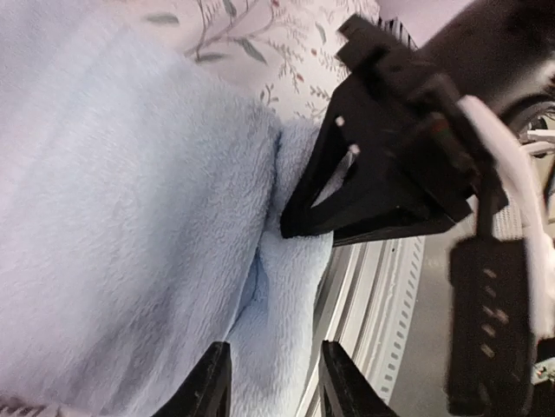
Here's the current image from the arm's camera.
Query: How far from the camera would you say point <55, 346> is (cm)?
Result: 7.9 centimeters
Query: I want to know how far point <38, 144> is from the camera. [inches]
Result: 3.7 inches
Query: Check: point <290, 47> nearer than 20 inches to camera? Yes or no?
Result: yes
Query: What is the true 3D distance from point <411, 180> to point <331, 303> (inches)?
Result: 5.2 inches
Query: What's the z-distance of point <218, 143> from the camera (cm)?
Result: 14.7 centimeters
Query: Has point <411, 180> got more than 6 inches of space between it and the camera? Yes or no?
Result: no
